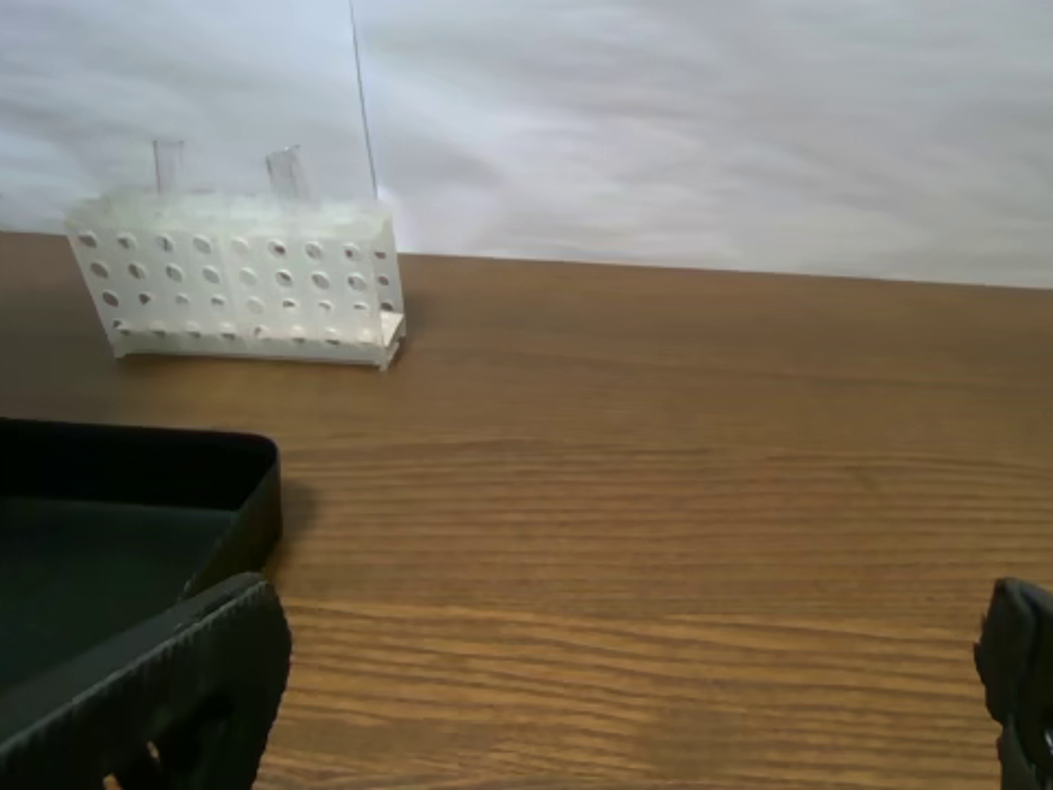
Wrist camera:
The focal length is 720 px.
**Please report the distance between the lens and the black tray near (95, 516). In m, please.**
Roughly 0.337 m from the viewpoint.

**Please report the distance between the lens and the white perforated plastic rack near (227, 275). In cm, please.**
Depth: 43.5 cm.

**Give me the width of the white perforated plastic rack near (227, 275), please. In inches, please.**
Roughly 3.9 in.

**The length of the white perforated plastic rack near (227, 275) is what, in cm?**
18.8 cm.

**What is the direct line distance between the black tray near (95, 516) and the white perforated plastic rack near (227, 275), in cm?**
Straight line: 16.4 cm.

